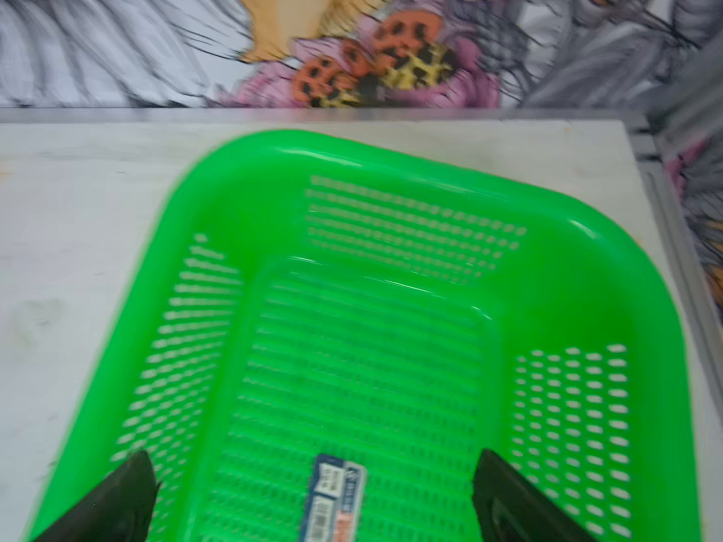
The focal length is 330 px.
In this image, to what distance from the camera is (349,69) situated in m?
0.301

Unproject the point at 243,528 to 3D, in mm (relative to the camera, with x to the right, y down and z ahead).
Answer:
(-79, 160, 200)

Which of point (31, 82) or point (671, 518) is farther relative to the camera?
point (31, 82)

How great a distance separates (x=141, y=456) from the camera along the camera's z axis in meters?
0.081

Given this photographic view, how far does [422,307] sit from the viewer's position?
265 mm

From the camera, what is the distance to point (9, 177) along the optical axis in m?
0.243

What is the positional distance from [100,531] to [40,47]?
0.359 metres

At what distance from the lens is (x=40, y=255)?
0.752 ft

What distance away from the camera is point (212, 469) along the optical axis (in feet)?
0.673

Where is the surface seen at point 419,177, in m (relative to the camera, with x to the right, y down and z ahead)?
(0.031, -0.048, 0.191)

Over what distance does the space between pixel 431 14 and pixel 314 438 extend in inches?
12.25

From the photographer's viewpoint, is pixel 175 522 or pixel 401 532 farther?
pixel 401 532

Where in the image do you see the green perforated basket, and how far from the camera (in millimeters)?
(358, 151), 190 millimeters

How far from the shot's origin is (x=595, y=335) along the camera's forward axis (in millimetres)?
209

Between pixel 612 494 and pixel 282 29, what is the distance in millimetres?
352

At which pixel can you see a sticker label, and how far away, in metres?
(332,508), 0.215 metres

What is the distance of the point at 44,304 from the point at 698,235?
59.8 cm

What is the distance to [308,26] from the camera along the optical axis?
261 millimetres
